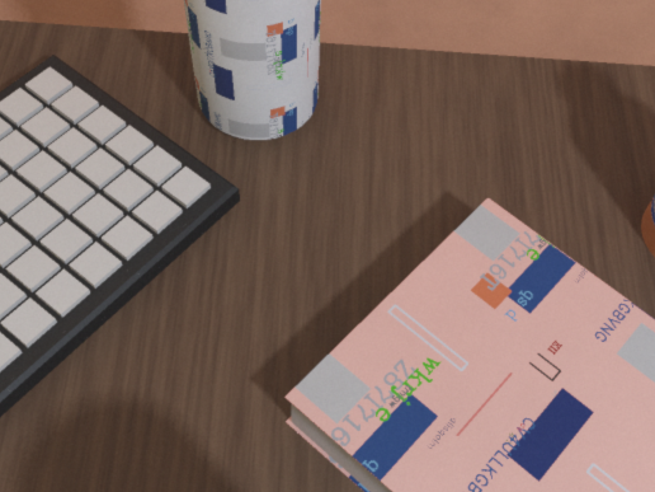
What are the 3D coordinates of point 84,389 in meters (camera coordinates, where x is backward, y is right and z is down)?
(-0.387, -0.105, 0.062)

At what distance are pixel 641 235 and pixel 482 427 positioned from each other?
152mm

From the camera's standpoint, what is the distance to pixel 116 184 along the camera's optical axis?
0.424 meters

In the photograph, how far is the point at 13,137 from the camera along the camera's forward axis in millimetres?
436

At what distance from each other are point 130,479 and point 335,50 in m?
0.260

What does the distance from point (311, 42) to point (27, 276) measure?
167 mm

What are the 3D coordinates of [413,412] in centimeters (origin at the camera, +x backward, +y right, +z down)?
(-35.4, 3.5, 6.8)

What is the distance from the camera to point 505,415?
0.354 m

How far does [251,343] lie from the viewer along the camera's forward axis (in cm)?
40.0

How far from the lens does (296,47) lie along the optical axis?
0.410m

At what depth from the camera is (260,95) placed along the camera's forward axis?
16.80 inches

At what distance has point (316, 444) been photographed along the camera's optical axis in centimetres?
37.4

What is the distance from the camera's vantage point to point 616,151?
1.530 ft
